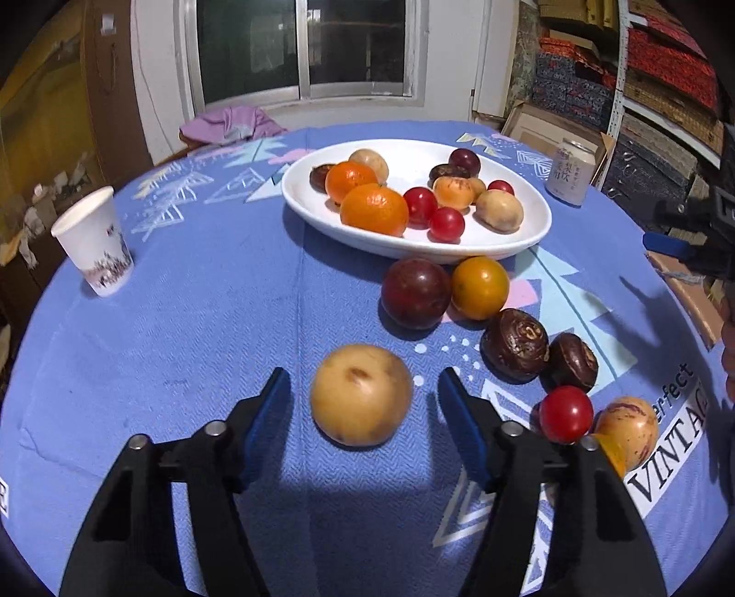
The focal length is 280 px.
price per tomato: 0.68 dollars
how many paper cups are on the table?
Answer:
there is one paper cup on the table.
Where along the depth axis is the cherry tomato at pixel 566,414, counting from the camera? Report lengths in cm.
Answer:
9.9 cm.
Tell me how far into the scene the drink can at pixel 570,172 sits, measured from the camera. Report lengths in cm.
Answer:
27.7 cm.
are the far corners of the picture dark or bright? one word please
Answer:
dark
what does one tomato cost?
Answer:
0.68 dollars each
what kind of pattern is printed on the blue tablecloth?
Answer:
it has triangle and tree-like shapes with some dots and lettering.
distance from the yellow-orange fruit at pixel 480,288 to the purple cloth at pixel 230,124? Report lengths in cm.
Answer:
107.4 cm.
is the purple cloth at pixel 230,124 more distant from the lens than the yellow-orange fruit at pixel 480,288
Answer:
Yes.
